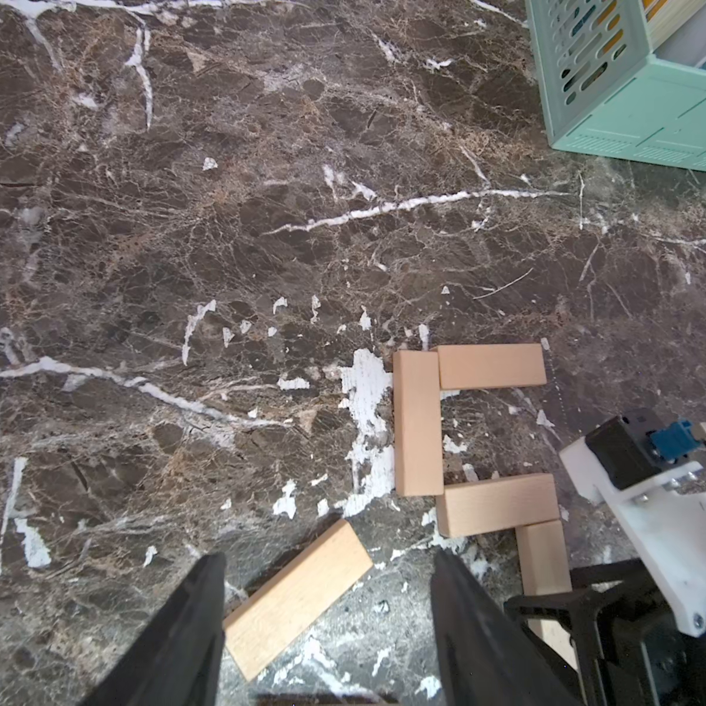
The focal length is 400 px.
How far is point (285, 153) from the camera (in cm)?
28.1
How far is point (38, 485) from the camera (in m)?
0.211
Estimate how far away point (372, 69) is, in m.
0.314
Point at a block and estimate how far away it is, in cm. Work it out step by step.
Position in the image: (309, 584)
Opposite edges: (274, 576), (315, 620)
Span in pixels = √((315 − 274)² + (620 − 576)²) = 60 px
Physical span ≈ 3.3 cm
Depth = focal length × physical span ÷ span in pixels = 400 × 3.3 ÷ 60 = 22.0 cm
